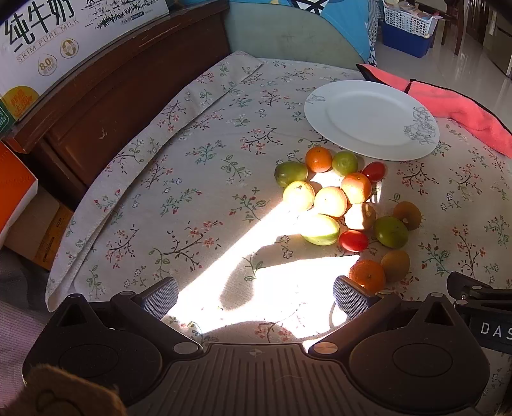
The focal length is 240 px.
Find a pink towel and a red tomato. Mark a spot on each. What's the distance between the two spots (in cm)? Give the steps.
Pink towel: pixel (441, 101), depth ≈ 26.8 cm
Red tomato: pixel (352, 240), depth ≈ 20.0 cm
Offset across the image ≈ 30.9 cm
Depth offset = 26.8 - 20.0 = 6.8 cm
Total distance = √(offset across the image² + depth offset²) = √(30.9² + 6.8²) = 31.6 cm
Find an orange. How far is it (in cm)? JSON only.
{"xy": [319, 158], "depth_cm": 24.5}
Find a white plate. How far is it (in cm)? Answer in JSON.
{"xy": [370, 119], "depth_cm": 29.4}
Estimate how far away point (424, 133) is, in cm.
25.6
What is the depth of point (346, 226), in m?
0.217
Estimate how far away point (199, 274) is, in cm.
22.2
